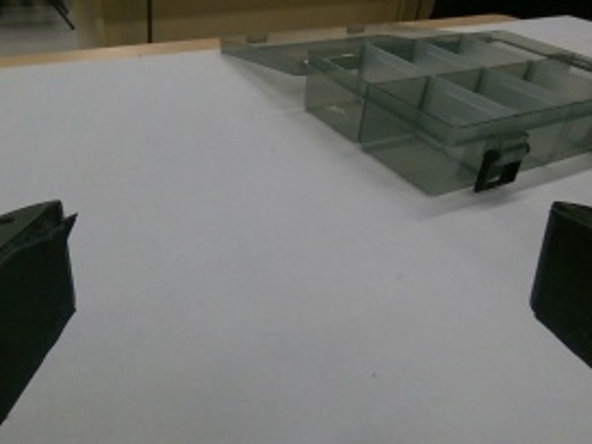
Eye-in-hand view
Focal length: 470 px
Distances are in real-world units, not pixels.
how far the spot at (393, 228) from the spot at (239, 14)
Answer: 57.7 inches
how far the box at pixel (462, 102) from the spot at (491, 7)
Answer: 44.1 inches
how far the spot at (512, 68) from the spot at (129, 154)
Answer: 10.1 inches
